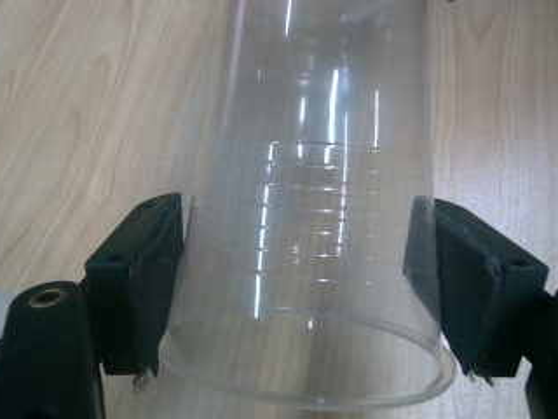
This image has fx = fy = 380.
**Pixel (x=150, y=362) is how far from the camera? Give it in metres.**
around 0.076 metres

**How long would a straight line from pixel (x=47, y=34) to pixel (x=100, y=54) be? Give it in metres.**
around 0.053 metres

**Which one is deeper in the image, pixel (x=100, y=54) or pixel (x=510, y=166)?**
pixel (x=100, y=54)

